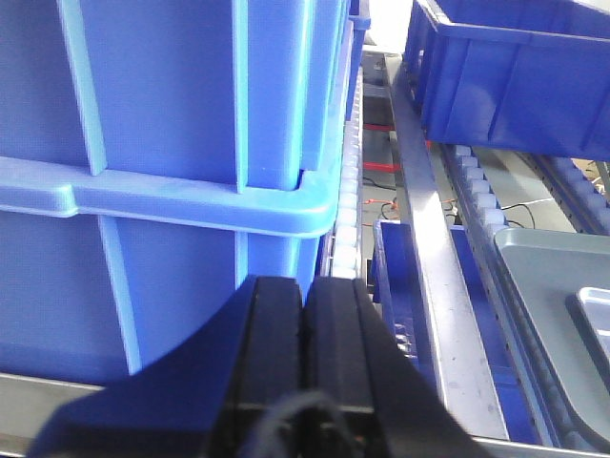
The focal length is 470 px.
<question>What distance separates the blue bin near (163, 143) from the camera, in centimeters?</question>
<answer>22.3</answer>
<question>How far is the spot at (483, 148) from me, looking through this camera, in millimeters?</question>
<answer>720</answer>
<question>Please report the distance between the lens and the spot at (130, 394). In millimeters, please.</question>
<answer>65</answer>
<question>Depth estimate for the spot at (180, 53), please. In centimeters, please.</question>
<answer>19.9</answer>
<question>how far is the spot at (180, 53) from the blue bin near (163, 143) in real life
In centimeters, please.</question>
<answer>4.4</answer>
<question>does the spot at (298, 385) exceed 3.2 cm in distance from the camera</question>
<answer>yes</answer>
